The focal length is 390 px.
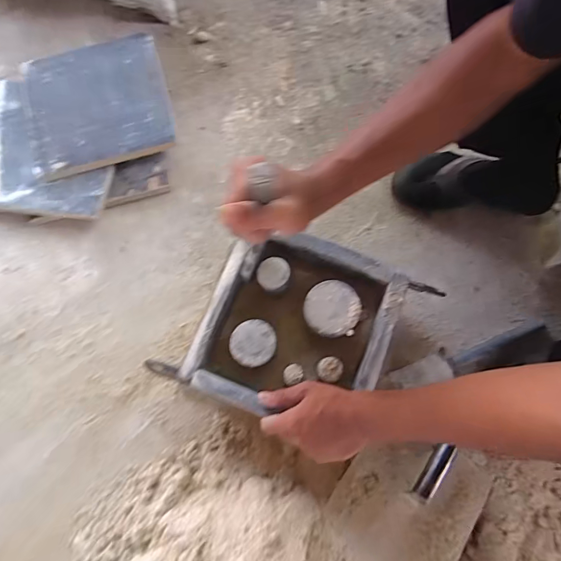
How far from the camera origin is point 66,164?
64.8cm

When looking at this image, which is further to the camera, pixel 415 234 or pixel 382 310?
pixel 415 234

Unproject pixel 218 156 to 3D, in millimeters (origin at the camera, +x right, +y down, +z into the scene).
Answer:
(-111, -224, 704)

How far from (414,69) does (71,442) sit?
0.883m

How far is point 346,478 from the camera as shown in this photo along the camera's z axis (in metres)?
0.549

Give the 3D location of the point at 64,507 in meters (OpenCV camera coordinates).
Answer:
(-0.306, 0.323, 0.578)

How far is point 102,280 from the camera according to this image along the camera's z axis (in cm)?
65.6

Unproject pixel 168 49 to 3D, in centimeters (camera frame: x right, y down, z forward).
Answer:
(-22.0, -45.5, 76.3)

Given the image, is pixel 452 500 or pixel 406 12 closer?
pixel 452 500

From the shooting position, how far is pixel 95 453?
0.599 meters

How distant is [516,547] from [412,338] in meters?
0.294

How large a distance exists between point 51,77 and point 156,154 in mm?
241

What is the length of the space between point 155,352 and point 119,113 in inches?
16.26

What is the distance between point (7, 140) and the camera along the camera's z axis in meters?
0.684

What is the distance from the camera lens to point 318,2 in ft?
2.565

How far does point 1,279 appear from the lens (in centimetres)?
65.0

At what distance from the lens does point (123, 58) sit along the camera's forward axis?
27.71 inches

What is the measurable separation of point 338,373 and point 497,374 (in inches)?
7.94

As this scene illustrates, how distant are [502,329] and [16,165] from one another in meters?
0.851

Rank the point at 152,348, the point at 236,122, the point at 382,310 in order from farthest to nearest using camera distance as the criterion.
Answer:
the point at 236,122, the point at 152,348, the point at 382,310

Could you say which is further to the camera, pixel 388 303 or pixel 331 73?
pixel 331 73

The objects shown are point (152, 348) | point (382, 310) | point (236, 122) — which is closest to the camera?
point (382, 310)

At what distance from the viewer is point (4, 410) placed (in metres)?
0.604
